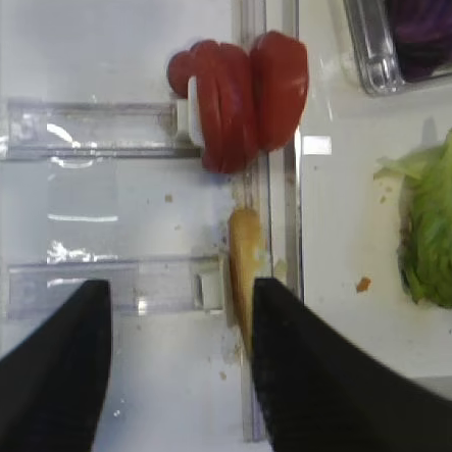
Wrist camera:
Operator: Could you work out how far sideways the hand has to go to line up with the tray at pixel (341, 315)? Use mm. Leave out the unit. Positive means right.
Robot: +110
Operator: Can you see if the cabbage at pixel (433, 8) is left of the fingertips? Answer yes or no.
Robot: No
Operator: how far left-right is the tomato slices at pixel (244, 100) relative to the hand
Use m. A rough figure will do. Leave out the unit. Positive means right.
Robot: +0.04
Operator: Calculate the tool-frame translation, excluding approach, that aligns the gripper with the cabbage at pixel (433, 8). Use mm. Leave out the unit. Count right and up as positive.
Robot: (+164, +66)
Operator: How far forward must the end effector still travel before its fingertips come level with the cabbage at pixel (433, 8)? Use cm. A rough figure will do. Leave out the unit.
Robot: 24
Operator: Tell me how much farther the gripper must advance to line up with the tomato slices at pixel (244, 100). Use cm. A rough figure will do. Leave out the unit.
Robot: 18
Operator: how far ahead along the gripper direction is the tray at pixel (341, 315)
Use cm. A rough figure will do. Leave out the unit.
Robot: 18
